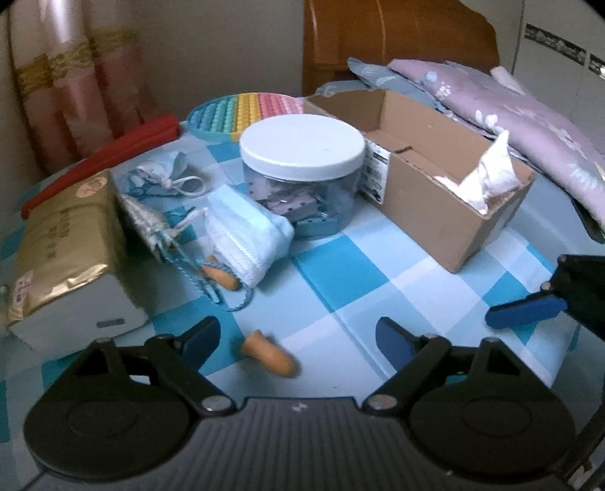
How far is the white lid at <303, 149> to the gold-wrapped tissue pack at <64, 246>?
Approximately 17.9 cm.
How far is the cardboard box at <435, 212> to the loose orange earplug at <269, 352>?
Approximately 15.4 cm.
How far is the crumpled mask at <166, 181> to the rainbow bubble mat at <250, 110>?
Approximately 24.0 cm.
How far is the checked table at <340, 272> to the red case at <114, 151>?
Approximately 35.5 cm.
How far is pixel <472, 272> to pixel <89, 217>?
Approximately 30.0 cm.
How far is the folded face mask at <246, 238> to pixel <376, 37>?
Approximately 126.8 cm.
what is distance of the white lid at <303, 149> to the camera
Approximately 19.2 cm.
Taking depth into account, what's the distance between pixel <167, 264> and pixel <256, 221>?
Approximately 8.4 cm.
